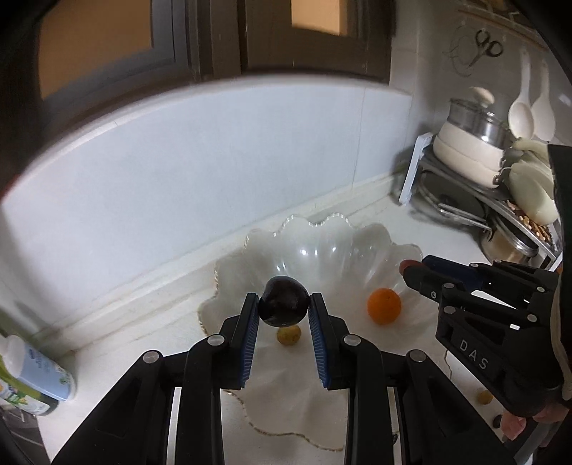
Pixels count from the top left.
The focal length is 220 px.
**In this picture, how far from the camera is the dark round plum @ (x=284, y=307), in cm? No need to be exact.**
11 cm

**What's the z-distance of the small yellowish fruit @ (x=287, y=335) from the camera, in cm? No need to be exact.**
23 cm

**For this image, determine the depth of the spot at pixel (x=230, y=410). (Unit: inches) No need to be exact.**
7 in

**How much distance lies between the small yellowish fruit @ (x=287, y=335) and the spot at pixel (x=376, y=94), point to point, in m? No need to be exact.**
0.39 m

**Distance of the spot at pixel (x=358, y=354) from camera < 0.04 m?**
no

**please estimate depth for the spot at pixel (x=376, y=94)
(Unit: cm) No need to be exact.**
28 cm

